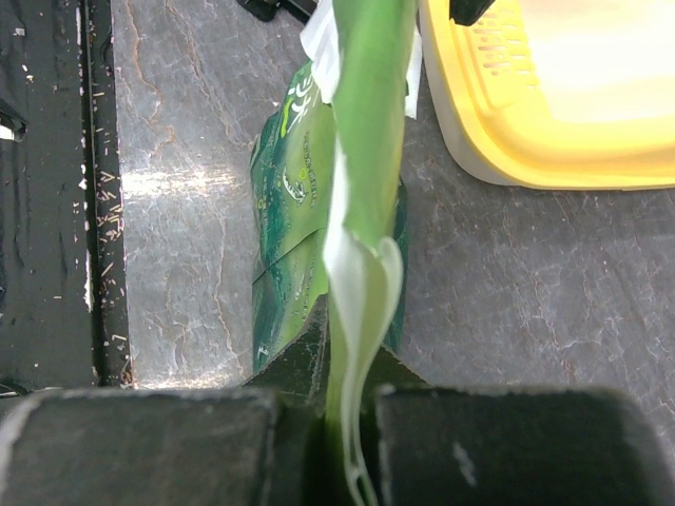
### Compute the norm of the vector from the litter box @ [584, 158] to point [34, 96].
~407 mm

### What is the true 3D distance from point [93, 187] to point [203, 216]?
~84 mm

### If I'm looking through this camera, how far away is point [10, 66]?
~345 mm

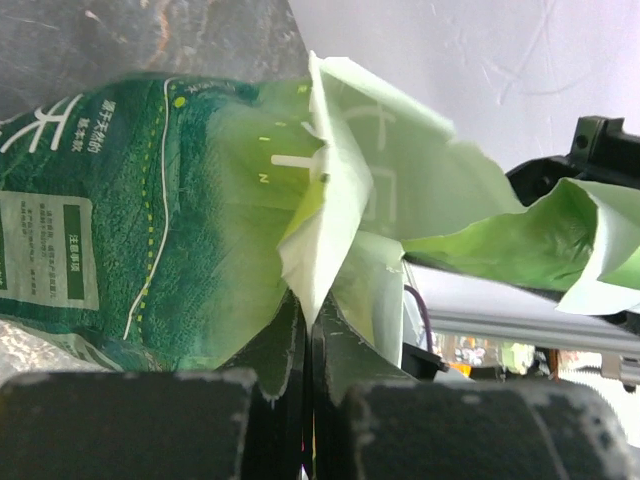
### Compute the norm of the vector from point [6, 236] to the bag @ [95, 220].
~44 mm

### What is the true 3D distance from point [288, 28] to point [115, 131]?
~371 mm

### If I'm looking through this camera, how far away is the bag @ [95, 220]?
~154 mm

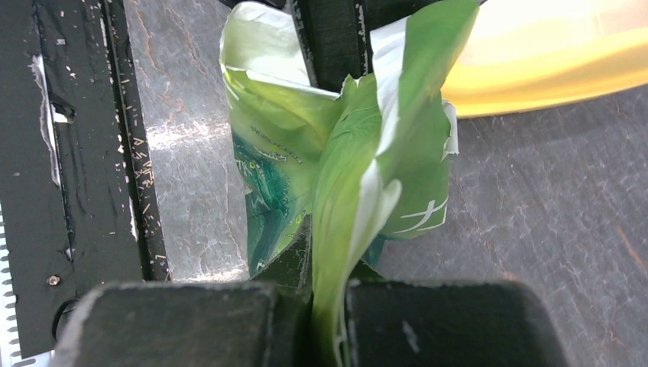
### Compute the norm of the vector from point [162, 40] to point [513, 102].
~373 mm

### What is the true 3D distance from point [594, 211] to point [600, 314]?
~126 mm

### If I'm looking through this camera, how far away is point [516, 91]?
~306 mm

